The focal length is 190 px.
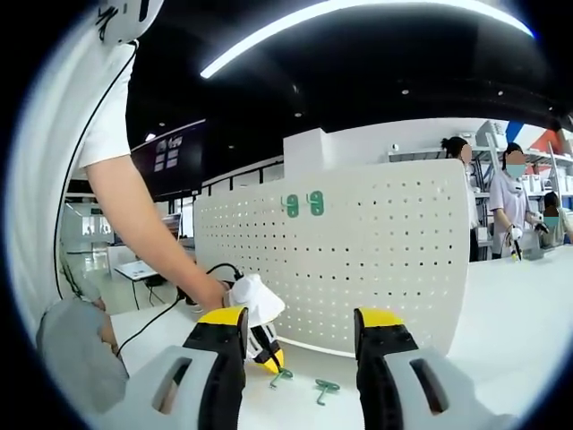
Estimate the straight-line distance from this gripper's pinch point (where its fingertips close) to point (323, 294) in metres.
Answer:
0.231

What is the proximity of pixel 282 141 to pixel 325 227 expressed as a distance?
3.299 metres

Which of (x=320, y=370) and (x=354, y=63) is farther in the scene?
(x=354, y=63)

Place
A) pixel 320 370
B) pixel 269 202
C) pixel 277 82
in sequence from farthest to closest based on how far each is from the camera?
pixel 277 82 → pixel 269 202 → pixel 320 370

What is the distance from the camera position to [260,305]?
23.9 cm

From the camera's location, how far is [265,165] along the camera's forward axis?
3.969 meters

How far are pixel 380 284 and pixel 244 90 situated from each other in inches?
106.12

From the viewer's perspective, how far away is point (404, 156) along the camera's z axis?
199.1 cm

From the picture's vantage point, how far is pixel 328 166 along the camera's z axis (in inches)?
111.63

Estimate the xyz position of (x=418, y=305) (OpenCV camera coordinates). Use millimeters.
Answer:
(206, 146, 250)

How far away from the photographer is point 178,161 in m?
0.694

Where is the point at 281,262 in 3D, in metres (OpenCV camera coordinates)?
(-0.033, 0.087, 0.386)

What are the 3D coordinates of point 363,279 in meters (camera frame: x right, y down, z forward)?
(0.114, 0.102, 0.305)

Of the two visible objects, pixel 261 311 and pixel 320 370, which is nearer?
pixel 261 311

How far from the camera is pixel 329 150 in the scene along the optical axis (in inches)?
114.36

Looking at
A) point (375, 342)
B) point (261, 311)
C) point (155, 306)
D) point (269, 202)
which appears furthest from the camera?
point (155, 306)

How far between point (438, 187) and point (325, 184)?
20.0cm

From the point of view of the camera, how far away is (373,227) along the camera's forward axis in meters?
0.294

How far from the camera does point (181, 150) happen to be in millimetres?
695

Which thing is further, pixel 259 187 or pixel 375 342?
pixel 259 187

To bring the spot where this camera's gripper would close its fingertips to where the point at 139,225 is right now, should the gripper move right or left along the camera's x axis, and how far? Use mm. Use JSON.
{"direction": "left", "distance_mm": 210}

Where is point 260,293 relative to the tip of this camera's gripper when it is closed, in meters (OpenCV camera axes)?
(-0.063, 0.046, 0.119)

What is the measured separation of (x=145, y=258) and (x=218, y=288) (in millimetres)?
126

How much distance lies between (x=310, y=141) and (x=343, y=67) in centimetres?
136.6

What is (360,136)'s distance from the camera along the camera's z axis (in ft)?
8.792

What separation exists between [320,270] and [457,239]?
254mm

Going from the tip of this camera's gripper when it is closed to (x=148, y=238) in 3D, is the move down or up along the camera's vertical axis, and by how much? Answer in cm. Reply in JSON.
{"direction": "up", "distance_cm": 3.1}
